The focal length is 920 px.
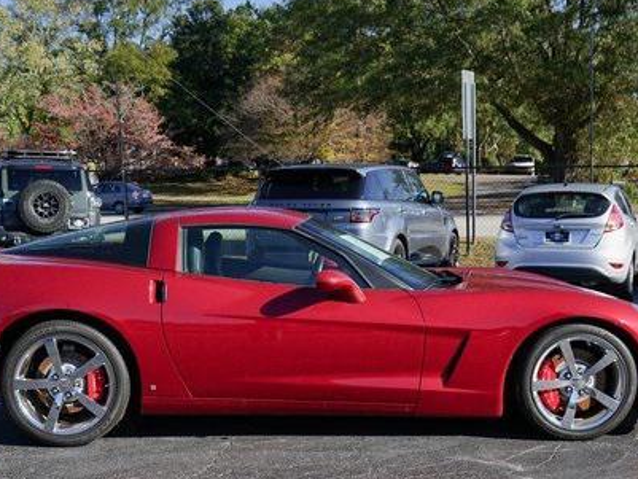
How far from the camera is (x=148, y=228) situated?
537cm

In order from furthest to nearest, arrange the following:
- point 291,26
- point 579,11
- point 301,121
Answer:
point 301,121, point 291,26, point 579,11

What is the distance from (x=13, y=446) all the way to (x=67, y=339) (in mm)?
709

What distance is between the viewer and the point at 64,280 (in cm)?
513

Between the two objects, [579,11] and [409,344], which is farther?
[579,11]

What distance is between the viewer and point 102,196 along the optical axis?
32997 millimetres

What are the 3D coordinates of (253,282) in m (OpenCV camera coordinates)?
(-0.37, 0.24, 5.12)

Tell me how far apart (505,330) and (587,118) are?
24220mm

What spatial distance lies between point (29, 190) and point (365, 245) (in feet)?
32.5

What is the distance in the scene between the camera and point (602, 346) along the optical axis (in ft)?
16.7

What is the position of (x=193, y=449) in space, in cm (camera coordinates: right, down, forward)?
(-70, 117, 508)

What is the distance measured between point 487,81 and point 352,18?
449cm

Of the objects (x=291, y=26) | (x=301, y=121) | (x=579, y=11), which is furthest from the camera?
(x=301, y=121)

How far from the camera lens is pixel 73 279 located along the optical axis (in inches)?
202

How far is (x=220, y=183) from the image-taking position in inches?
2102

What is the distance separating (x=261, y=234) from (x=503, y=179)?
56.2 m

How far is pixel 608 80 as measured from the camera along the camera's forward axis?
25.6 m

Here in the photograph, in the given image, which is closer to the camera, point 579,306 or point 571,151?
point 579,306

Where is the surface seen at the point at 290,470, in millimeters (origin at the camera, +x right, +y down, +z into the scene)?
(-148, 1189, 4696)

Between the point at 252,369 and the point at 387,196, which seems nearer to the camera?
the point at 252,369

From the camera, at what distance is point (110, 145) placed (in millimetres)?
47680

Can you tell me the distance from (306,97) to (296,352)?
30.1m

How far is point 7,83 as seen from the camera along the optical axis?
51489mm
